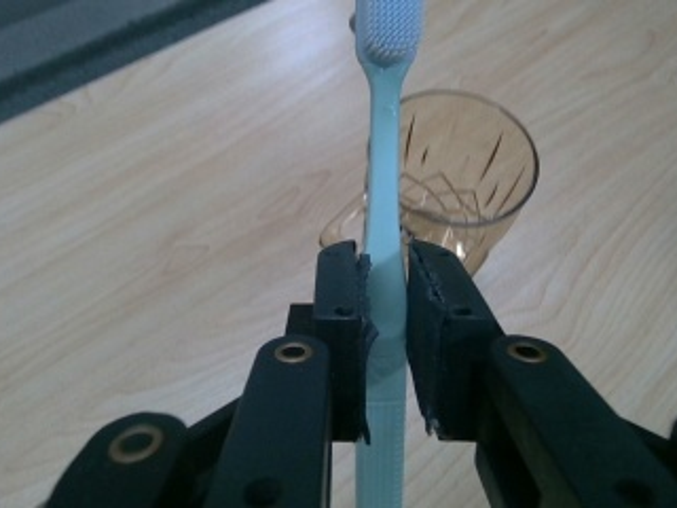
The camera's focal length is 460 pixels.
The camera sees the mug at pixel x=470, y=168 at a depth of 25.3 cm.
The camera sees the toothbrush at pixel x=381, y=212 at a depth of 12.1 cm.
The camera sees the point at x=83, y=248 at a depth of 29.8 cm.
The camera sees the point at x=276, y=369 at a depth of 6.8 cm.
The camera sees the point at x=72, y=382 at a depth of 25.7 cm.
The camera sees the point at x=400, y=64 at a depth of 12.8 cm.
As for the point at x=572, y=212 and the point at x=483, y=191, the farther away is the point at x=572, y=212.
